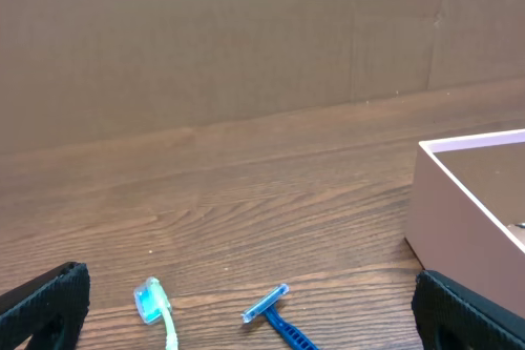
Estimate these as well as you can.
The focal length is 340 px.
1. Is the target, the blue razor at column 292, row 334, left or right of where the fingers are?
My answer: right.
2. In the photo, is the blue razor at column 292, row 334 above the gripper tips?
No.
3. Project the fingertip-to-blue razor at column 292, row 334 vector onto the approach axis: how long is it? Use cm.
About 9.8 cm, forward only.
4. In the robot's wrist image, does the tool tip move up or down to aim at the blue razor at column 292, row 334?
Go down.
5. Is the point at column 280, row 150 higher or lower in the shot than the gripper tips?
The point at column 280, row 150 is higher in the shot.
